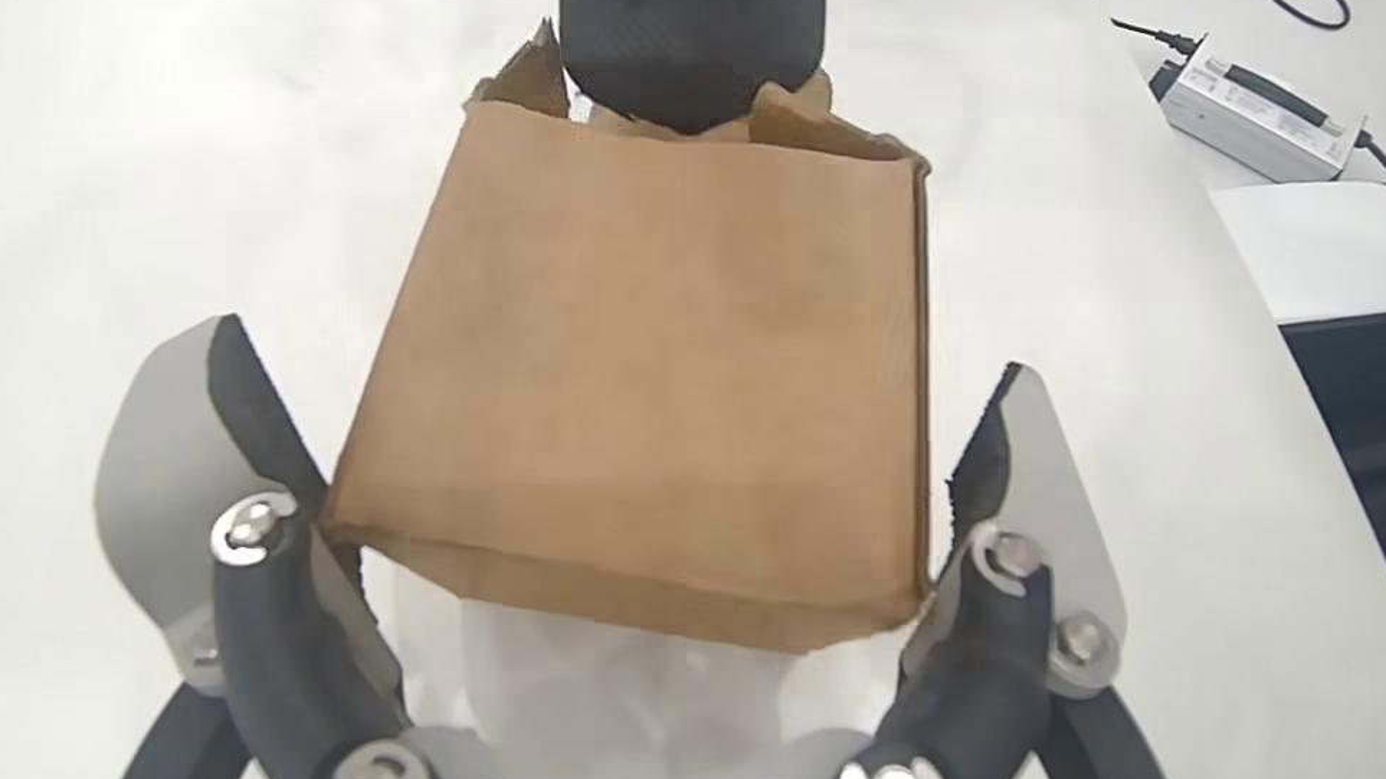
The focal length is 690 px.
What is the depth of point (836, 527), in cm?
9.1
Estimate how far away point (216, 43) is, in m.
0.253
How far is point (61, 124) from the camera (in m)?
0.236
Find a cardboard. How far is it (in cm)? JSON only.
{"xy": [645, 396], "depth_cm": 10.1}
